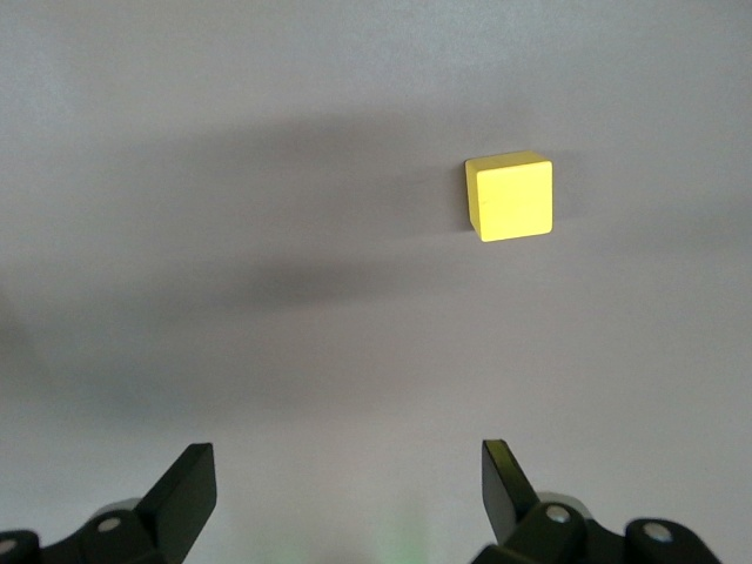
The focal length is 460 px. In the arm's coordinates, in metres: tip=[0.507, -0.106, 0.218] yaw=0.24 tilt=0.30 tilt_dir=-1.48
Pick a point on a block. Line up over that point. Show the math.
Block: at (509, 196)
Going straight down, the gripper lands at: (374, 244)
Offset right in the image ~ 0.094 m
Offset up in the image ~ 0.050 m
Image right, in the arm's axes = (cos(yaw), sin(yaw)) = (cos(0.24), sin(0.24)) = (0.971, 0.238)
Image up, in the arm's axes = (-sin(yaw), cos(yaw)) = (-0.238, 0.971)
Move = offset right * image right + offset up * image up = 0.094 * (0.971, 0.238) + 0.050 * (-0.238, 0.971) = (0.079, 0.071) m
Target = tip + move = (0.507, -0.106) + (0.079, 0.071) = (0.586, -0.035) m
Distance to move = sqrt(0.079**2 + 0.071**2) = 0.106 m
Lined up to begin with (within 0.02 m)? 0.106 >= 0.02, so no
